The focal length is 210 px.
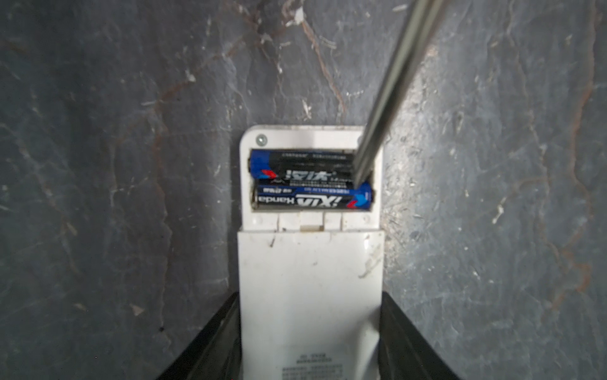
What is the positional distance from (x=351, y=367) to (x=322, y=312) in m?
0.025

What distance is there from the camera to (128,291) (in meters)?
0.094

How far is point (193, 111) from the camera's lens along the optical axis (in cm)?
8.6

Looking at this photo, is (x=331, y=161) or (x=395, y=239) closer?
(x=331, y=161)

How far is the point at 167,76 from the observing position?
3.31 inches

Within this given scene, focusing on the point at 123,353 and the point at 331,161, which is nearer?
the point at 331,161

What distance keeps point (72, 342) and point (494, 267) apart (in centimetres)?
19.8

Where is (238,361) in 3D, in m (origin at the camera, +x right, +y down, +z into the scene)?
(-0.028, 0.067, 0.086)

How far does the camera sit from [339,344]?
8.2cm

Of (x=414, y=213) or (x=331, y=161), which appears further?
(x=414, y=213)

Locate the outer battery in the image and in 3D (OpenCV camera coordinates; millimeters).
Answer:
(305, 166), at (-1, -6, 75)

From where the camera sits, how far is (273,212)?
0.079 meters

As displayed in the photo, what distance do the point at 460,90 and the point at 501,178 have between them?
42 mm

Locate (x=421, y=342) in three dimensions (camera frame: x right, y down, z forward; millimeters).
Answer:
(35, 46, 66)

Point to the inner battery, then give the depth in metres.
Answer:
(312, 199), 0.077 metres

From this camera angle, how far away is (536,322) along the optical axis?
0.349 feet

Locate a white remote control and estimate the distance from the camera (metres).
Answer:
(308, 256), 0.079 metres

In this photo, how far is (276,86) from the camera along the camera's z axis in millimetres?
86

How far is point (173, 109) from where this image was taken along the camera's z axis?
0.086m

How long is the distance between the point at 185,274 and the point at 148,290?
0.059 ft
